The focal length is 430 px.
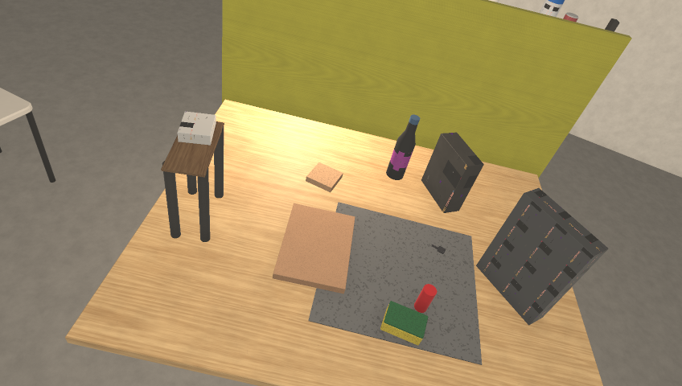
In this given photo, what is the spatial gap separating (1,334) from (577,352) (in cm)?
198.6

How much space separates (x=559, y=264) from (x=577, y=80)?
2.240ft

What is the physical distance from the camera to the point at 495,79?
1.406m

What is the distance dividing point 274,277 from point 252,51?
798 millimetres

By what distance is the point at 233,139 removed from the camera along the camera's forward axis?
144.1cm

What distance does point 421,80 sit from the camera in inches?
56.82

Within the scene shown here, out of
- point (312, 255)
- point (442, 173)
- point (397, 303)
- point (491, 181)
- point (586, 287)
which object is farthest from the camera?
point (586, 287)

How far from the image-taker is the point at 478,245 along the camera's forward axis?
1298 mm

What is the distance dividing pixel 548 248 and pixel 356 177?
0.620 meters

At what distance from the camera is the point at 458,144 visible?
1.313 m

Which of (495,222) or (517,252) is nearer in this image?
(517,252)

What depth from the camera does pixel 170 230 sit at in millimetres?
1093

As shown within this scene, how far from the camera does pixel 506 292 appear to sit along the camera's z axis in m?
1.162

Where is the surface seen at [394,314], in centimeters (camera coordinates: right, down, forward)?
(12.6, 28.5, 102.2)

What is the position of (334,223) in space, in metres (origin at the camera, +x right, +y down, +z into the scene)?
(-0.019, 0.087, 1.218)

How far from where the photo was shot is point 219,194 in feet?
4.027

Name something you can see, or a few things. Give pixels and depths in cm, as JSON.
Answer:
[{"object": "box", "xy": [538, 255], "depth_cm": 104.7}, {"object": "cylinder", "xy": [425, 297], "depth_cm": 104.5}, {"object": "bottle", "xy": [403, 150], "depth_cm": 136.6}]

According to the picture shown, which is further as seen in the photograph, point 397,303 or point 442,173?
point 442,173
